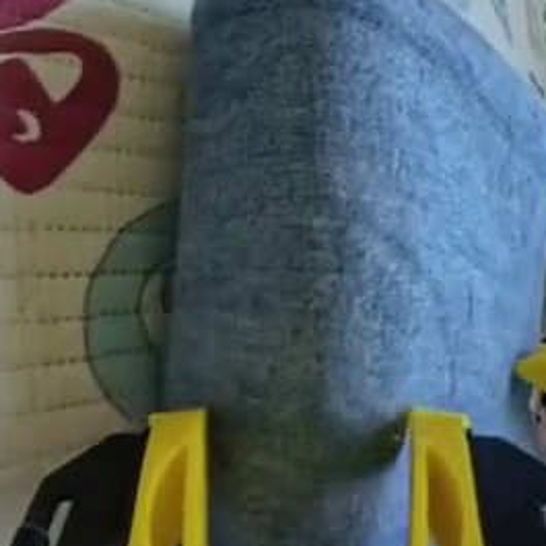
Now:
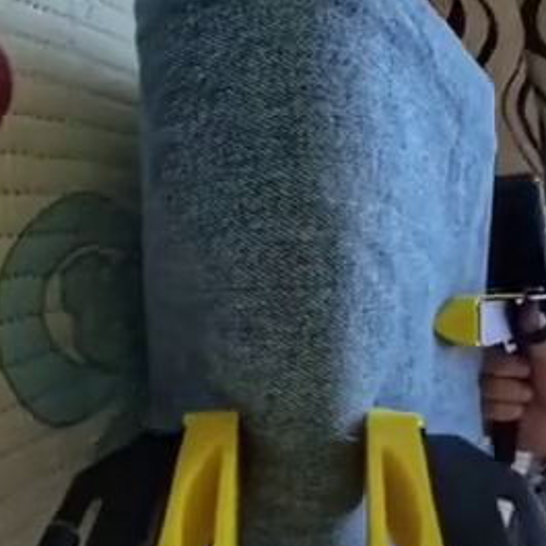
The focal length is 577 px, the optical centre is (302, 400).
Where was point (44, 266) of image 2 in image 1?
[144, 265]
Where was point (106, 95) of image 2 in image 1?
hidden
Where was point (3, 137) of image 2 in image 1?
[107, 135]
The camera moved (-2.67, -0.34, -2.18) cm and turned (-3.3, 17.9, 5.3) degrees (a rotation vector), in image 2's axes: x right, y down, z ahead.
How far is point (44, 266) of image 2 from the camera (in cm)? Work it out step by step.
Same point in image 1: (144, 265)
Lens distortion: too large to triangulate
Depth ≈ 19.0 cm
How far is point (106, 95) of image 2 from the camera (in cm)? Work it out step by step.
Same point in image 1: hidden, so can't triangulate
Depth ≈ 21.0 cm
